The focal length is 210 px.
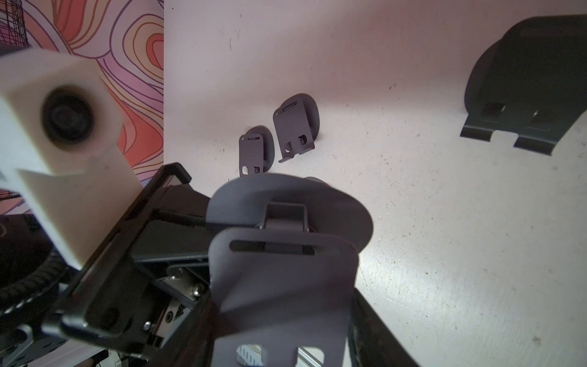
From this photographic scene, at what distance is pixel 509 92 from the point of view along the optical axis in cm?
16.1

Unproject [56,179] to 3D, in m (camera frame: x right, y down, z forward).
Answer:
(-0.092, -0.002, 0.083)

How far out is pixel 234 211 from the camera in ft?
0.327

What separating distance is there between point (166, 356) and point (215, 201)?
0.055m

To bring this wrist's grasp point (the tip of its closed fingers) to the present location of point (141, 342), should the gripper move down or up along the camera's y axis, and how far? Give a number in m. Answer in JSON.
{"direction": "down", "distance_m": 0.033}

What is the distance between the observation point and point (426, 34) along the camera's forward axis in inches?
8.96

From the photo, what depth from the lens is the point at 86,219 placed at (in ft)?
0.326

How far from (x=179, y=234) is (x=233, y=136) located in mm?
357

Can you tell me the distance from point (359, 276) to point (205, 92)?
18.87 inches

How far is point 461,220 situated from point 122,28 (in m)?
0.854

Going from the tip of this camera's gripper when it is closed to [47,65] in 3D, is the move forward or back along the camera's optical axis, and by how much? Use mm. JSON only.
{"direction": "back", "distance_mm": 25}

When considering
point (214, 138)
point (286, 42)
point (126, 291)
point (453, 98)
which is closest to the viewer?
point (126, 291)

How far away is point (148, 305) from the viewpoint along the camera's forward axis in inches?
4.75

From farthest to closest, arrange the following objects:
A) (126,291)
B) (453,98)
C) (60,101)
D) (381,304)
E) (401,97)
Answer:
(381,304), (401,97), (453,98), (126,291), (60,101)

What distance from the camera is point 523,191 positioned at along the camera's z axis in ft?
0.633

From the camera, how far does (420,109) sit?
0.236 m

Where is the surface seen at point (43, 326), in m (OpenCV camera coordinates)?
(-0.105, 0.059, 0.090)

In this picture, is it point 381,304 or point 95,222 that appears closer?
point 95,222

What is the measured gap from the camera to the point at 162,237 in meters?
0.104

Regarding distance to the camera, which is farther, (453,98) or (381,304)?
(381,304)

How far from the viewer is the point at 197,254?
10.0 cm

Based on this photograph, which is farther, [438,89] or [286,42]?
[286,42]

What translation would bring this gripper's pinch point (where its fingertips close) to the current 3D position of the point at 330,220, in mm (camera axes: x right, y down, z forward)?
(23, -33, 9)

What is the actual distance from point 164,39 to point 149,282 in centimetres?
70.2

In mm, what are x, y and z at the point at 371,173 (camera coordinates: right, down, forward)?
(117, -12, 274)

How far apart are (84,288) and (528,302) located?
1.135 ft

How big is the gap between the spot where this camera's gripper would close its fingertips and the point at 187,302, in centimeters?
7.1
